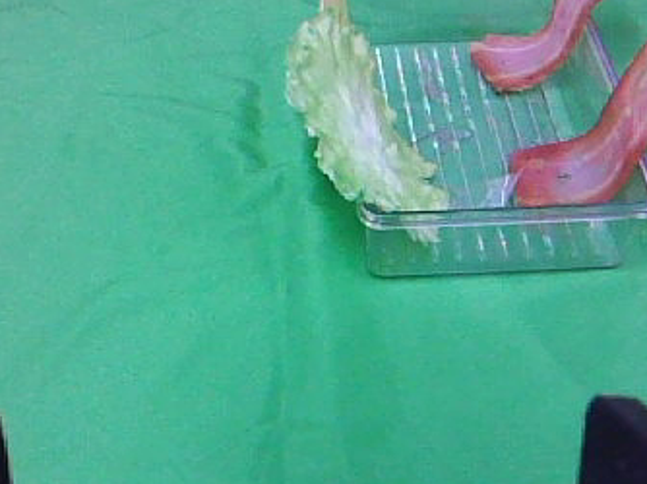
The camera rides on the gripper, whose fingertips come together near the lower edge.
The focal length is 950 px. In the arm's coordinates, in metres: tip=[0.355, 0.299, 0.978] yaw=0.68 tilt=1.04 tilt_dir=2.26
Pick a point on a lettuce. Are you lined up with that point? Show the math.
Lettuce: pixel (355, 132)
Going straight down, the gripper lands: below the image
Error right in the image ≈ 0.033 m
Error up in the image ≈ 0.250 m
Image right, in the arm's axes = (cos(yaw), sin(yaw)) = (cos(0.68), sin(0.68)) = (0.778, 0.629)
Image up, in the arm's axes = (-sin(yaw), cos(yaw)) = (-0.629, 0.778)
Move = error right × image right + error up × image up = 0.033 × (0.778, 0.629) + 0.250 × (-0.629, 0.778) = (-0.132, 0.215) m
Target = tip + move = (0.355, 0.299) + (-0.132, 0.215) = (0.223, 0.514) m
Distance to move = √((-0.132)² + 0.215²) = 0.252 m
Lined up (within 0.02 m)? 0.252 ≥ 0.02, so no
